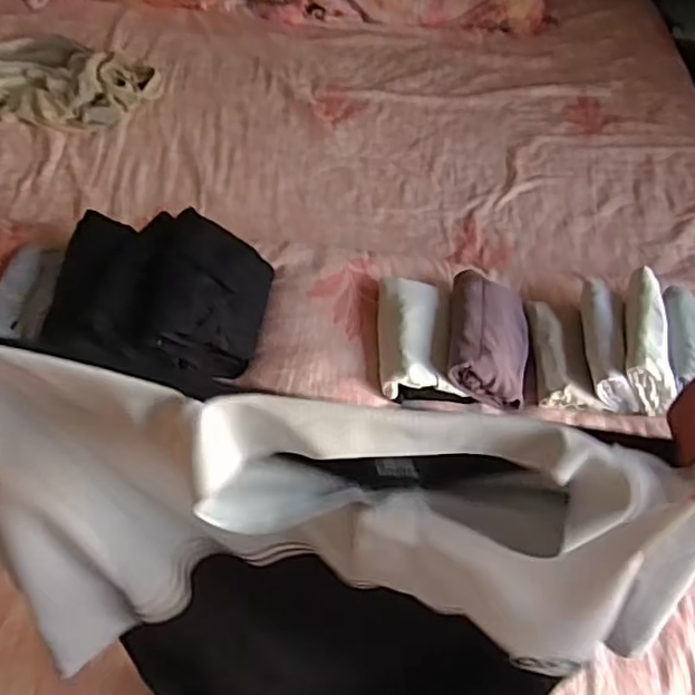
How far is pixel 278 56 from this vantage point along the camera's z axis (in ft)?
5.516

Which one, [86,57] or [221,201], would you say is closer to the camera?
[221,201]

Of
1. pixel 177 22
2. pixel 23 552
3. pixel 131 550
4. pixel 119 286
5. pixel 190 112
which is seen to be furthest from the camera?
pixel 177 22

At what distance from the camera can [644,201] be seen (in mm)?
1408

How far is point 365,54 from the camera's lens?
1721mm

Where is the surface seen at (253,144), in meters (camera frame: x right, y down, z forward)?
(-0.189, -0.426, 1.465)

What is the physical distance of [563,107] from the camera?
1.592 m

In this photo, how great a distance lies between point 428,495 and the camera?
12.43 inches

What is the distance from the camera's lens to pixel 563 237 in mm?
1327

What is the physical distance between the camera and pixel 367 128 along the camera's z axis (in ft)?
4.950

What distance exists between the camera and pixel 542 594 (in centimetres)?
35.9

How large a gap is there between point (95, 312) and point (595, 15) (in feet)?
5.466

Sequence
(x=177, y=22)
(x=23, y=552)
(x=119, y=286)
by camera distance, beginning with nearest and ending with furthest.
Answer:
1. (x=23, y=552)
2. (x=119, y=286)
3. (x=177, y=22)

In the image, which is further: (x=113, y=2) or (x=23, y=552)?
(x=113, y=2)

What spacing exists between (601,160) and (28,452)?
4.704 ft

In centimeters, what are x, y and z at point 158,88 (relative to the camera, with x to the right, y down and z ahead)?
(-40.8, -57.1, 155.6)

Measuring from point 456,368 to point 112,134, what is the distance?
3.073ft

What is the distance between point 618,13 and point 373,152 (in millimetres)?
983

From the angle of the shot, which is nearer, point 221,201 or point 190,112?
point 221,201

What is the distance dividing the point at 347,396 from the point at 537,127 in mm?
905

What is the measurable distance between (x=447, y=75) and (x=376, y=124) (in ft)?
0.975

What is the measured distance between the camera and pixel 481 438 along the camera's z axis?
0.283 meters

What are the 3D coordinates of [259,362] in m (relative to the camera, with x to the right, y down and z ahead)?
(-0.125, 0.022, 1.020)
